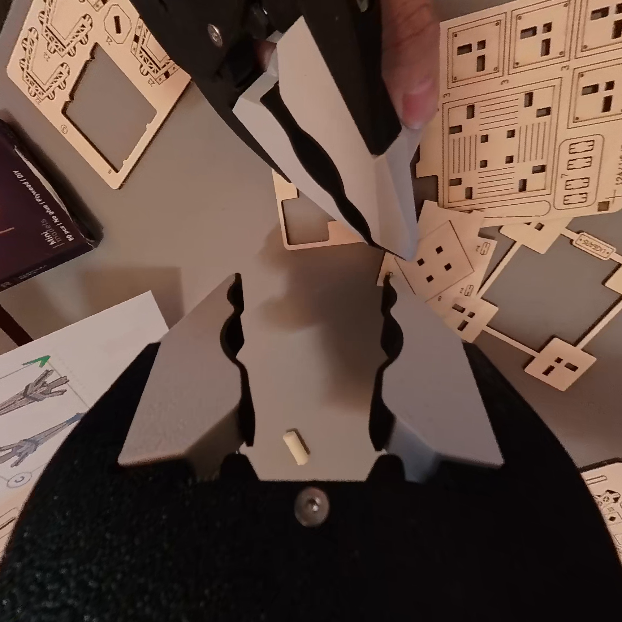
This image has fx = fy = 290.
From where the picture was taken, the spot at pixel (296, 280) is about 18.4cm away.
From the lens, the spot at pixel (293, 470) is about 23.9cm away.
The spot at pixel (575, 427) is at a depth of 17.6cm.
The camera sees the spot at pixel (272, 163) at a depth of 13.8cm.
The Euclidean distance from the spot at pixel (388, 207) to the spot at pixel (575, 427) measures 18.3cm.
